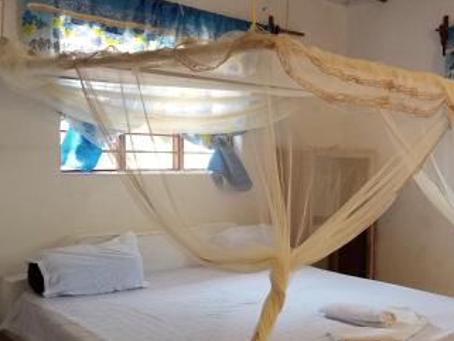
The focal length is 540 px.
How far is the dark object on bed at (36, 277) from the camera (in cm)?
317.6
